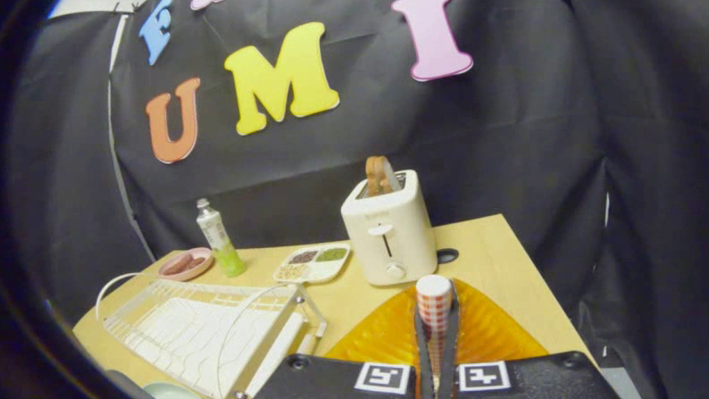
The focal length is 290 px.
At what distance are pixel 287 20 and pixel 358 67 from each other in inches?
12.53

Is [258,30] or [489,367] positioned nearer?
[489,367]

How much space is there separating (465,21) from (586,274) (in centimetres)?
100.5

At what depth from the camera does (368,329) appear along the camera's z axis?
101mm

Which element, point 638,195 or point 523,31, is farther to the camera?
point 523,31

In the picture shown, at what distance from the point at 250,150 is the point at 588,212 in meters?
1.046

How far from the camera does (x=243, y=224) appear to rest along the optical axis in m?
0.907

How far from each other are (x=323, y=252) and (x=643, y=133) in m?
0.806

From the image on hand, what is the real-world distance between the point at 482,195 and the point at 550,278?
1.379 feet

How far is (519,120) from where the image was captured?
0.638 metres

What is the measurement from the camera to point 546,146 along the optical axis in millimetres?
631

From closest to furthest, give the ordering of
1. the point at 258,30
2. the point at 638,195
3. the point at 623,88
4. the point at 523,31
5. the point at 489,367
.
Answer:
the point at 489,367 → the point at 623,88 → the point at 638,195 → the point at 523,31 → the point at 258,30

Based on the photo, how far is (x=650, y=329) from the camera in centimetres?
35.7

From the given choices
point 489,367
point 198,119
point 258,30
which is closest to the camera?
point 489,367

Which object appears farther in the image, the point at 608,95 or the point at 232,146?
the point at 232,146

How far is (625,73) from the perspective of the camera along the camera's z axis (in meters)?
0.358

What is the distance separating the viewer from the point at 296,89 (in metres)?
0.760

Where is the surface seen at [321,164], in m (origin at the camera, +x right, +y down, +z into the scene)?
(-0.093, -0.108, 0.796)

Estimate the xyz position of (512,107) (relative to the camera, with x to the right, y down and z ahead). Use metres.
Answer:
(0.405, -0.277, 0.634)

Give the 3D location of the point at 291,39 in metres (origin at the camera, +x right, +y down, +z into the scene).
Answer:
(-0.226, -0.522, 0.718)

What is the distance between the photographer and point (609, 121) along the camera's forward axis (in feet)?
1.627

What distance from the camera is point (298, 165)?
812mm

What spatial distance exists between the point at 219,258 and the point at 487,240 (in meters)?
0.619
